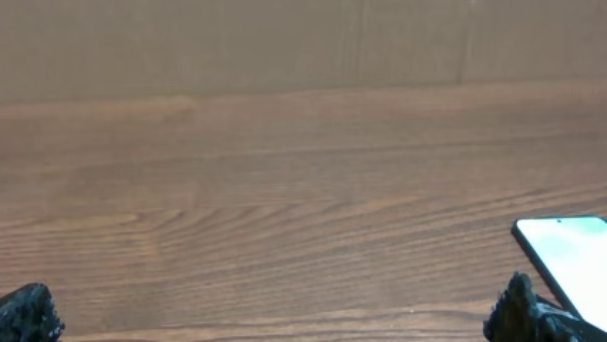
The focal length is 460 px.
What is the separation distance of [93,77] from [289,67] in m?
0.26

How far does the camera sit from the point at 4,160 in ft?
1.52

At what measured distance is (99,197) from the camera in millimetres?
412

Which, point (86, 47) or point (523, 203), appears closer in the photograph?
point (523, 203)

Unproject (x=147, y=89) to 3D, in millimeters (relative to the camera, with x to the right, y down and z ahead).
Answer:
(-208, -109, 603)

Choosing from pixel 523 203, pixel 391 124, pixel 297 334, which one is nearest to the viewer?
pixel 297 334

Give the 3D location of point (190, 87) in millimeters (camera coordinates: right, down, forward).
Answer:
(-152, -112, 609)

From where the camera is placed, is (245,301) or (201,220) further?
(201,220)

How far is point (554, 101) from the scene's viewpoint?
59.9 cm

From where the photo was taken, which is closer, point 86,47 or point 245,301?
point 245,301

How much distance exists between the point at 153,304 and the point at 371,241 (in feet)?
0.55

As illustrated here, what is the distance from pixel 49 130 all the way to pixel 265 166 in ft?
0.87

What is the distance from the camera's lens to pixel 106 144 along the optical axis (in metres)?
0.49

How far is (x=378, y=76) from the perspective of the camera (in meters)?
0.64

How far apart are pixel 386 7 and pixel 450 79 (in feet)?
0.47

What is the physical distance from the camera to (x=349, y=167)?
461 millimetres

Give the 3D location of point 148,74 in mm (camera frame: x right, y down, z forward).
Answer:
(-203, -126, 593)

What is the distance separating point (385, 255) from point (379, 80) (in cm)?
34.3

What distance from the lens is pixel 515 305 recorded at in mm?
96

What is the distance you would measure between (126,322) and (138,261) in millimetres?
57

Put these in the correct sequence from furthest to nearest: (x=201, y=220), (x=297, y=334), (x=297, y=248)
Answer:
1. (x=201, y=220)
2. (x=297, y=248)
3. (x=297, y=334)

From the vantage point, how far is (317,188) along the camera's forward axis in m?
0.43

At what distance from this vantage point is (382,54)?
620 millimetres
